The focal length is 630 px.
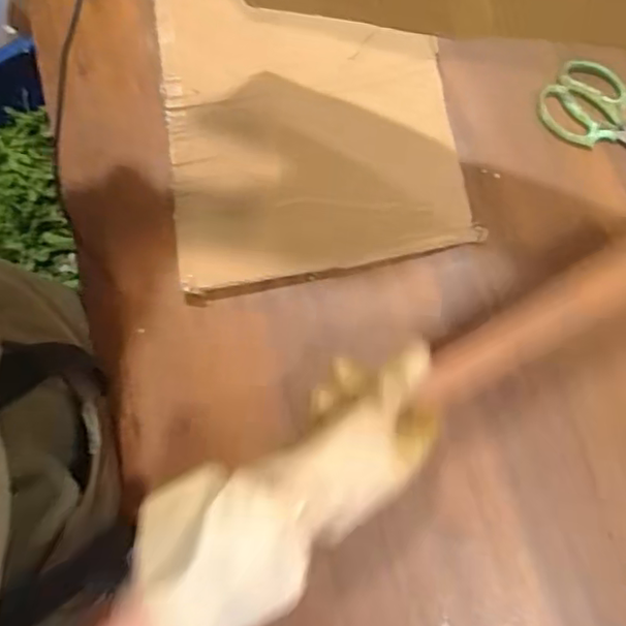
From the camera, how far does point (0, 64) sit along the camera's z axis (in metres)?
1.016

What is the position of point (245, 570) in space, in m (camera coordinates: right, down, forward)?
(-0.038, 0.155, 0.422)

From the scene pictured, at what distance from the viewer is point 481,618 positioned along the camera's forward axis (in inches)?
23.11

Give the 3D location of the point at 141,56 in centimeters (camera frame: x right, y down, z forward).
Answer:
(-19.5, -30.0, 71.2)

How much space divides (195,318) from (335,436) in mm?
254

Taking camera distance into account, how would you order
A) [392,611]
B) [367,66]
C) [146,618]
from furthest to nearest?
[367,66]
[392,611]
[146,618]

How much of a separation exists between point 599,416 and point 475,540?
0.161m

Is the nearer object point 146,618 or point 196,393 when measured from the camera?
point 146,618

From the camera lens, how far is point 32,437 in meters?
0.483

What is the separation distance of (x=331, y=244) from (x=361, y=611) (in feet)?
1.096

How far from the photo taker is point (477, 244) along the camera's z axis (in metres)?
0.631

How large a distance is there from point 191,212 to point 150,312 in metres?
0.111

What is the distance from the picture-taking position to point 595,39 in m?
0.449

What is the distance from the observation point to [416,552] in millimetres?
604

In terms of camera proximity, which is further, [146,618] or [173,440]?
[173,440]

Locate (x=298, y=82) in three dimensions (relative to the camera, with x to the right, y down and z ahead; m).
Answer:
(-0.015, -0.259, 0.672)

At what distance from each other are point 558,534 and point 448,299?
23.4 centimetres

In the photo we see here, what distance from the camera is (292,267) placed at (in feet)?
2.062

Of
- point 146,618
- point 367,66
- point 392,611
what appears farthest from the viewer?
point 367,66

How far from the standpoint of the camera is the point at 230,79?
2.246ft

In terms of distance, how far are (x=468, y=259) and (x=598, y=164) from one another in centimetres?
18.0

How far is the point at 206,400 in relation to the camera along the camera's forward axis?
63.4 cm
